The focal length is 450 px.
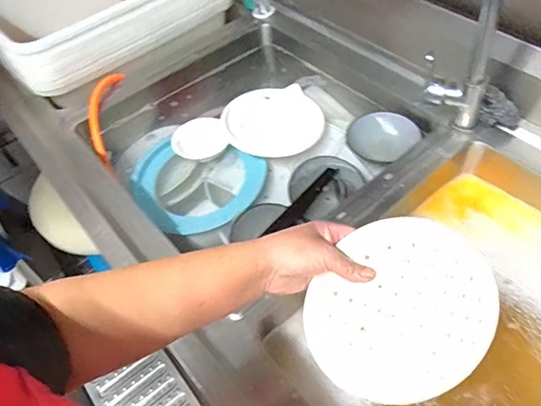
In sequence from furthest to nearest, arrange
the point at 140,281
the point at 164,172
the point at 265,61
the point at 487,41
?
the point at 265,61 > the point at 164,172 > the point at 487,41 > the point at 140,281

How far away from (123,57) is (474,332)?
0.871 m

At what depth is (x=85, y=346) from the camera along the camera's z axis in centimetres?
37.7

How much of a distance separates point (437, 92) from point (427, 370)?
46.2cm

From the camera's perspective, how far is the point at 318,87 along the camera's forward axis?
1.016 meters

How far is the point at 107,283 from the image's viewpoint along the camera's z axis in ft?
1.274

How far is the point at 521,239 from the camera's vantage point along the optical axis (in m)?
0.720

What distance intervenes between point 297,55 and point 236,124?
27.3 cm

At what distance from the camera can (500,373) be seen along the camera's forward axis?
0.598 m

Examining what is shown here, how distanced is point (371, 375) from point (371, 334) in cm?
4.7

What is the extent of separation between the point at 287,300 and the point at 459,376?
245 mm

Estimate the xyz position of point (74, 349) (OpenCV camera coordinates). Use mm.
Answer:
(-161, 121, 375)

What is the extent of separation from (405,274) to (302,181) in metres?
0.384

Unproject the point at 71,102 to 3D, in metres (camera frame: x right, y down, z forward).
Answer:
(-0.426, -0.216, 0.986)

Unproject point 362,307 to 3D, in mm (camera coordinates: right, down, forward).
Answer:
(95, 108, 466)

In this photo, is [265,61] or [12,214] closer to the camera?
[265,61]

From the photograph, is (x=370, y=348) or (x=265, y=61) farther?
(x=265, y=61)

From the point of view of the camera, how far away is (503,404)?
57.6 centimetres

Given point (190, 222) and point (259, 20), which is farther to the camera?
point (259, 20)

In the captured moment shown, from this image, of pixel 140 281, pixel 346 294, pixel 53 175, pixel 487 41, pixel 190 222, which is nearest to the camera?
pixel 140 281

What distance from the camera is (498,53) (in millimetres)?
729

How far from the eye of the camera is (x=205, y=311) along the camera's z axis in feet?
1.362

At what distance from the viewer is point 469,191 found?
76.6cm
